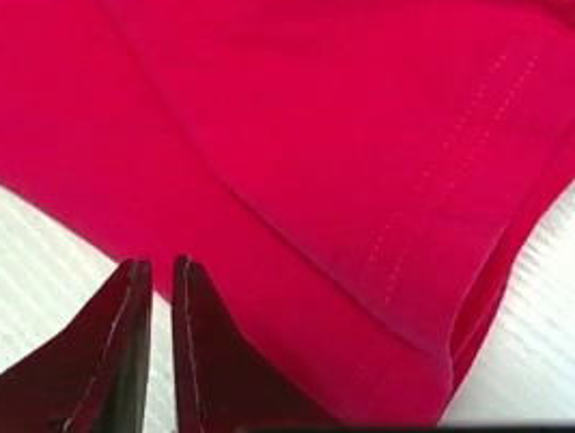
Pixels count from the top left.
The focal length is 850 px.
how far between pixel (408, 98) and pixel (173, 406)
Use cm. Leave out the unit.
14
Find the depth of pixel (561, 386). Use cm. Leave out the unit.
22
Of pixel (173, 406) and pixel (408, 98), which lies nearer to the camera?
pixel (173, 406)
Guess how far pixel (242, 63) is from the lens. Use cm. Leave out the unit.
22
